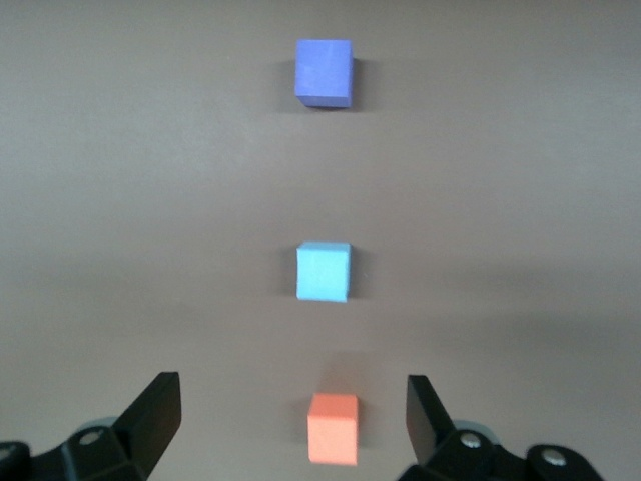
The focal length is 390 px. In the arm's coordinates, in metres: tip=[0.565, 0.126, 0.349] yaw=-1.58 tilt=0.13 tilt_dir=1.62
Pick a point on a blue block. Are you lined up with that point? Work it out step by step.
Blue block: at (324, 60)
Where the gripper would land: (344, 262)
Error right in the picture: about -0.020 m
Error up in the picture: about 0.224 m
Picture right, in the arm's axes = (cos(yaw), sin(yaw)) = (cos(-1.58), sin(-1.58)) = (-0.009, -1.000)
Picture up, in the arm's axes = (-sin(yaw), cos(yaw)) = (1.000, -0.009)
Move = error right * picture right + error up * picture up = -0.020 * (-0.009, -1.000) + 0.224 * (1.000, -0.009) = (0.224, 0.018) m
Goal = tip + move = (0.565, 0.126) + (0.224, 0.018) = (0.789, 0.144) m
Length of the move = sqrt(0.224^2 + 0.018^2) = 0.225 m
Lined up (within 0.02 m)? 0.225 >= 0.02, so no
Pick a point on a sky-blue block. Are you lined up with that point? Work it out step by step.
Sky-blue block: at (324, 261)
Where the gripper would land: (344, 262)
Error right in the picture: about -0.023 m
Error up in the picture: about 0.002 m
Picture right, in the arm's axes = (cos(yaw), sin(yaw)) = (cos(-1.58), sin(-1.58)) = (-0.009, -1.000)
Picture up, in the arm's axes = (-sin(yaw), cos(yaw)) = (1.000, -0.009)
Move = error right * picture right + error up * picture up = -0.023 * (-0.009, -1.000) + 0.002 * (1.000, -0.009) = (0.002, 0.023) m
Goal = tip + move = (0.565, 0.126) + (0.002, 0.023) = (0.567, 0.149) m
Length of the move = sqrt(0.002^2 + 0.023^2) = 0.023 m
Lined up (within 0.02 m)? 0.023 >= 0.02, so no
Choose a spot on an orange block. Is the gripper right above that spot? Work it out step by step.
Orange block: at (333, 416)
Where the gripper would land: (344, 262)
Error right in the picture: about -0.016 m
Error up in the picture: about -0.206 m
Picture right, in the arm's axes = (cos(yaw), sin(yaw)) = (cos(-1.58), sin(-1.58)) = (-0.009, -1.000)
Picture up, in the arm's axes = (-sin(yaw), cos(yaw)) = (1.000, -0.009)
Move = error right * picture right + error up * picture up = -0.016 * (-0.009, -1.000) + (-0.206) * (1.000, -0.009) = (-0.206, 0.018) m
Goal = tip + move = (0.565, 0.126) + (-0.206, 0.018) = (0.359, 0.144) m
Length of the move = sqrt((-0.206)^2 + 0.018^2) = 0.207 m
Lined up (within 0.02 m)? 0.207 >= 0.02, so no
